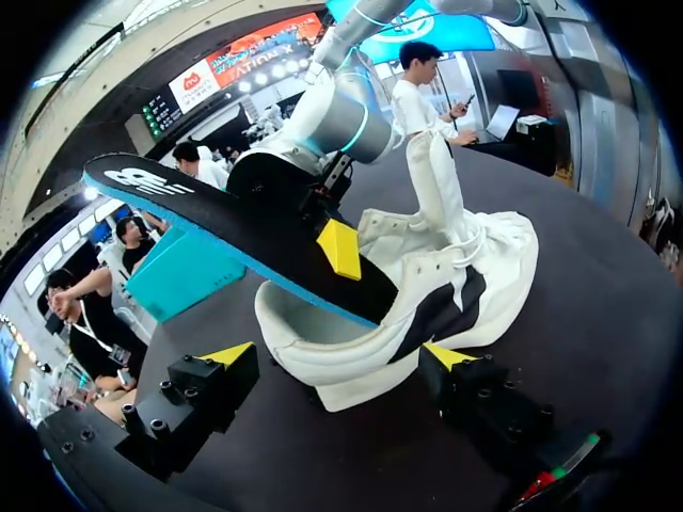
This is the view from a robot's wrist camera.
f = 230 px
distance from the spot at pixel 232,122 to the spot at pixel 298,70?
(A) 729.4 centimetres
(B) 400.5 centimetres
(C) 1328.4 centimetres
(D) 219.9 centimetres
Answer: D
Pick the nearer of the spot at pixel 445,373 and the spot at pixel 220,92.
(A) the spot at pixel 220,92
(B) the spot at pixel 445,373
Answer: B
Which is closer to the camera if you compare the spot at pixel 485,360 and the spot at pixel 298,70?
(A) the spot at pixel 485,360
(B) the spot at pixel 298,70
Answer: A
